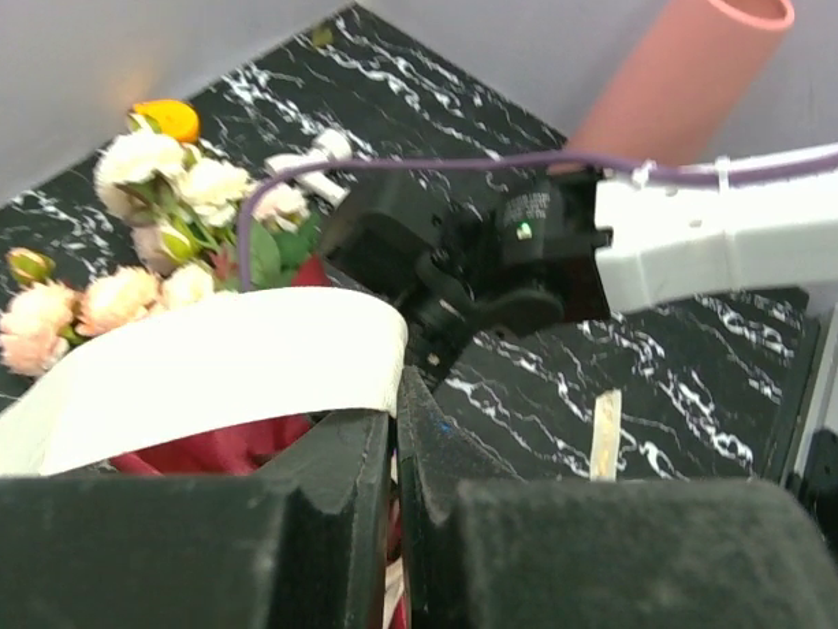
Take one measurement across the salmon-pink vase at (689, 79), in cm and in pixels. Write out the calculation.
Actual size ≈ 10.2 cm
Opposite edges: (638, 43), (732, 110)
Size in pixels = √((732 − 638)² + (110 − 43)²) = 115 px
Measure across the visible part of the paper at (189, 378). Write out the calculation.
Actual size ≈ 2.1 cm
Opposite edges: (177, 310), (199, 433)
Size in pixels = √((199 − 177)² + (433 − 310)²) = 125 px
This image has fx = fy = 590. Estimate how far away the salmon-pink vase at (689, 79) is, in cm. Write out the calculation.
Depth = focal length × actual size ÷ size in pixels = 590 × 10.2 ÷ 115 = 52.3 cm
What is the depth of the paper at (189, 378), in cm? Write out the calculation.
Depth = focal length × actual size ÷ size in pixels = 590 × 2.1 ÷ 125 = 9.9 cm
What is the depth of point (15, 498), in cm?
3.3
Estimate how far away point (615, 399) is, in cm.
56.9
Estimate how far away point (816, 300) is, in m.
0.717
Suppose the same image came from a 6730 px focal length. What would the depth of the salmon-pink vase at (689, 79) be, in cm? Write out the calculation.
Depth = focal length × actual size ÷ size in pixels = 6730 × 10.2 ÷ 115 = 596.9 cm
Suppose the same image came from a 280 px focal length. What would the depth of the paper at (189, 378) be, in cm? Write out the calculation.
Depth = focal length × actual size ÷ size in pixels = 280 × 2.1 ÷ 125 = 4.7 cm
